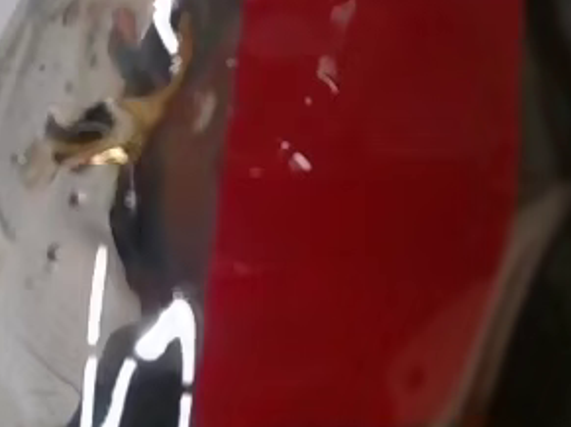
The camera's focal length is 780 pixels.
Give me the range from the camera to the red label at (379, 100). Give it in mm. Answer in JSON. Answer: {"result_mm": 94}
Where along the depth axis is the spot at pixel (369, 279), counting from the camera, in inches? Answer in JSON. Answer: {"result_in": 3.5}
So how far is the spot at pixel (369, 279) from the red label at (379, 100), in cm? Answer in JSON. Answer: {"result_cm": 2.2}
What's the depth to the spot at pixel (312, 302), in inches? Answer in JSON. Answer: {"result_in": 3.4}
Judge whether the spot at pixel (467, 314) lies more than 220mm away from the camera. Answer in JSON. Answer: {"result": false}
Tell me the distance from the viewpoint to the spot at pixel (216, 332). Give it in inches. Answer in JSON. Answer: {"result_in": 3.4}
